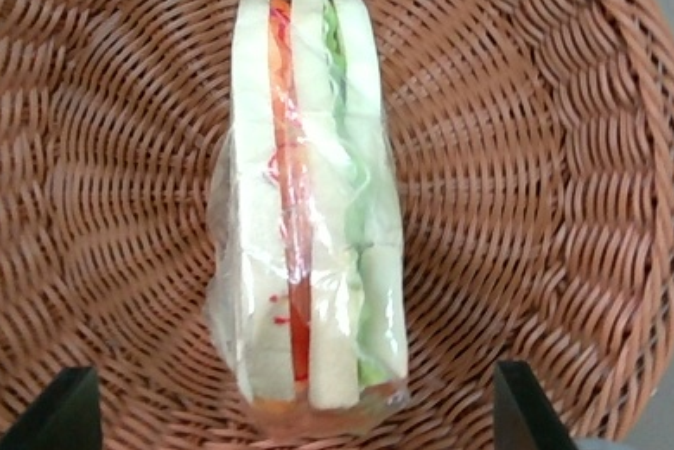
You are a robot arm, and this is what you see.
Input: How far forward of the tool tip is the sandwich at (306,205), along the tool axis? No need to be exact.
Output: 3 centimeters forward.
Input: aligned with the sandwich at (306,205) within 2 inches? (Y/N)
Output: Y.
